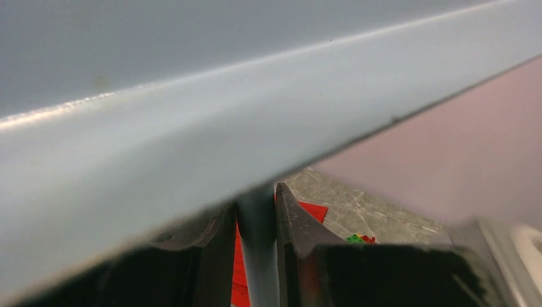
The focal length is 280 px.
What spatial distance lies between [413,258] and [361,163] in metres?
0.798

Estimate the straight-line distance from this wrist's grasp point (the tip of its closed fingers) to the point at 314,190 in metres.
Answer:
0.671

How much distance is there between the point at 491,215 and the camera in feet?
1.965

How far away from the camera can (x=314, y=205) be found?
73.5cm

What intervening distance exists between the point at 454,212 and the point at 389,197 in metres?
0.154

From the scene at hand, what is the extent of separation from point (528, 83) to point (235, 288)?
64.7 centimetres

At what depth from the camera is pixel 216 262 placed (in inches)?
2.95

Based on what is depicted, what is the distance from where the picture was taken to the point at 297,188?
2.662 feet

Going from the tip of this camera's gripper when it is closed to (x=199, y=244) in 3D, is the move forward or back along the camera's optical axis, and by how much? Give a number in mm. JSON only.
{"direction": "back", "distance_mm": 82}

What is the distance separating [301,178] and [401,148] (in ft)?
0.989

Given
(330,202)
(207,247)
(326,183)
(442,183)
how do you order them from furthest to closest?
(326,183) > (330,202) > (442,183) > (207,247)

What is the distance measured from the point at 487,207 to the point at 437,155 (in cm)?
15.0

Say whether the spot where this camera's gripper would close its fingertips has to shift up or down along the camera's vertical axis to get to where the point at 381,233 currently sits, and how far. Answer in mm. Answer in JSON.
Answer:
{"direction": "down", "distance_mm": 161}

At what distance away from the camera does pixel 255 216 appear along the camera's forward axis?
123 millimetres

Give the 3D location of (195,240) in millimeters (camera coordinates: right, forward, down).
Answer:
(-20, 73, 23)

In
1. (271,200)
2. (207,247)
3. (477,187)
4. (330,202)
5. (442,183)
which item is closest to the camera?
(207,247)

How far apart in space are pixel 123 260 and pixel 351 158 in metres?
0.819

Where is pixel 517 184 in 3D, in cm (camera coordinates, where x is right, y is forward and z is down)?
(49.4, 54.5, 5.8)

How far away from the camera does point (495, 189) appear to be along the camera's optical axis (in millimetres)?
575

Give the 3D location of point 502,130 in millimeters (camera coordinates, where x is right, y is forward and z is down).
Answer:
(451, 531, -48)

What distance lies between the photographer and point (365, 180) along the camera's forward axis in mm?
803

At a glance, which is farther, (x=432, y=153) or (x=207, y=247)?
(x=432, y=153)

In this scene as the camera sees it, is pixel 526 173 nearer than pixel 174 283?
No

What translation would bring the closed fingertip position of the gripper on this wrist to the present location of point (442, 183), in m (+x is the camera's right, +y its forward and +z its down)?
(0.415, 0.500, 0.050)

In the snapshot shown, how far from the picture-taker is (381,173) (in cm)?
75.8

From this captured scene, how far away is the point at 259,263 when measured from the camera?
13.8cm

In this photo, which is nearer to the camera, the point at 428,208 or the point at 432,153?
the point at 432,153
